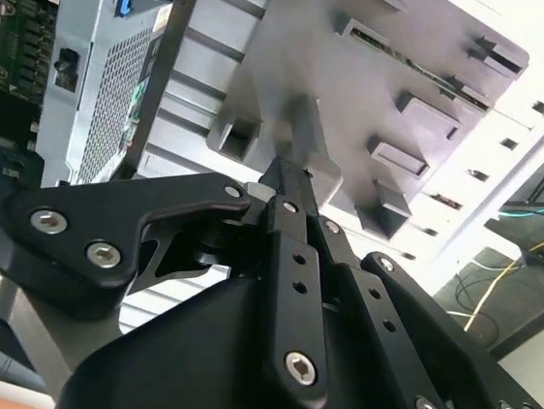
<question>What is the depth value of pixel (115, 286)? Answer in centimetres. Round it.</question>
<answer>Approx. 7 cm</answer>
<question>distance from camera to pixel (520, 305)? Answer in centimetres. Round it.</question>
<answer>Approx. 163 cm</answer>
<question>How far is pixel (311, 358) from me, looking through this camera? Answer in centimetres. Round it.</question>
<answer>Approx. 7 cm</answer>
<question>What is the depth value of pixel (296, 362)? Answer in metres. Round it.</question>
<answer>Approx. 0.07 m</answer>
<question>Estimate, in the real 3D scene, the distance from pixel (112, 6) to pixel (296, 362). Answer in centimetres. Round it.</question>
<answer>Approx. 18 cm</answer>
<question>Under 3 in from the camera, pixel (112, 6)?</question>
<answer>No</answer>
